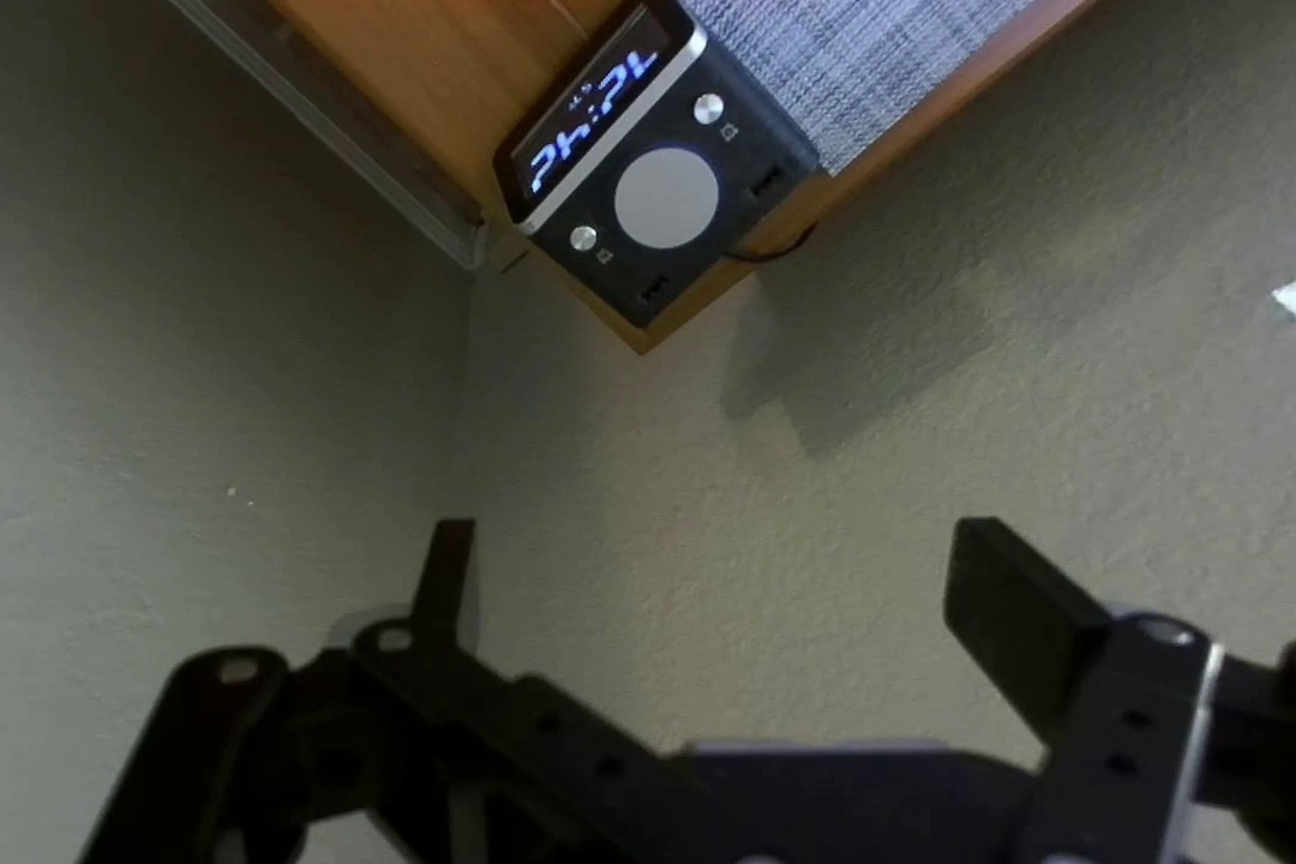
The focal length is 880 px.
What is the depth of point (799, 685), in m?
0.372
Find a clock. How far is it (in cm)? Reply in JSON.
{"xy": [739, 181], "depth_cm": 33.1}
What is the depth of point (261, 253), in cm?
69.2
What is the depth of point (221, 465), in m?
0.537
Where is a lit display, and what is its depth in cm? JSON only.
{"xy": [585, 117], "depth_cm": 34.3}
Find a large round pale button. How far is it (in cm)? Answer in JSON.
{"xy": [667, 199], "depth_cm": 33.2}
